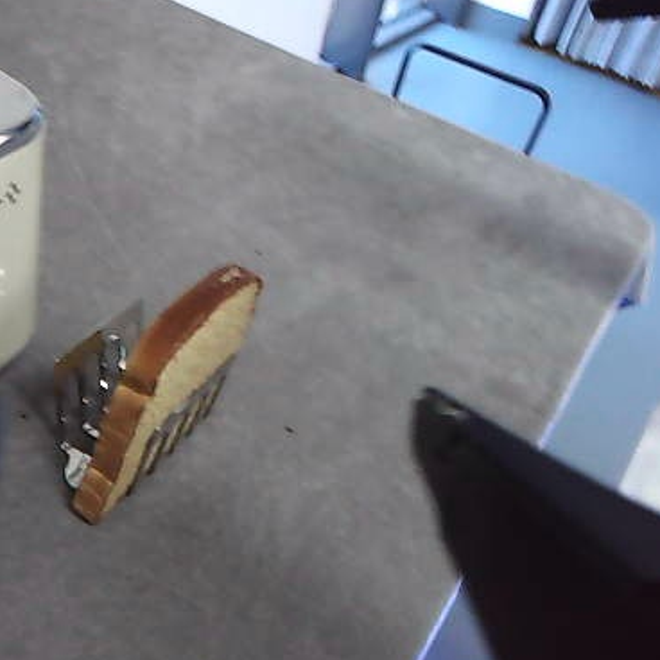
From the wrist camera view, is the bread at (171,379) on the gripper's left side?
Yes

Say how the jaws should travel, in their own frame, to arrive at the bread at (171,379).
Left 2.1 cm, down 12.6 cm, forward 24.7 cm

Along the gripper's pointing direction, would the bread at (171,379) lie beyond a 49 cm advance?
No

